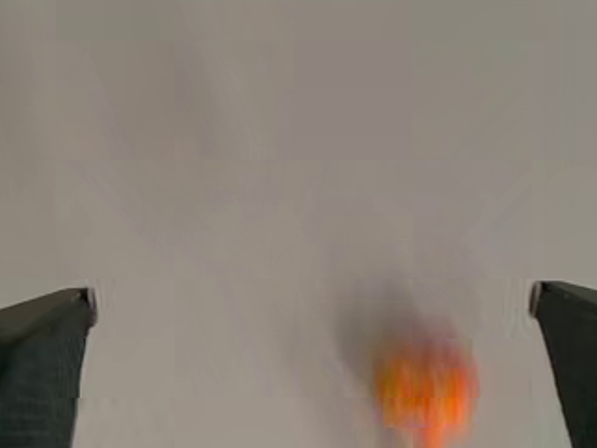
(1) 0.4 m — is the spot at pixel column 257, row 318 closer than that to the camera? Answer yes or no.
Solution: Yes
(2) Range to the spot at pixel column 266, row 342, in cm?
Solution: 15.9 cm
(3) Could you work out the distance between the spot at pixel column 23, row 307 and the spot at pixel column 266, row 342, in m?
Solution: 0.076 m
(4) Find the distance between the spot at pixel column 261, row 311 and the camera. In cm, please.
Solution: 16.0 cm
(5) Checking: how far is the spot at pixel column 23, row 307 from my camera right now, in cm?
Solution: 9.0 cm
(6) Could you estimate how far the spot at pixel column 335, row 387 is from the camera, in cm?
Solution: 16.1 cm
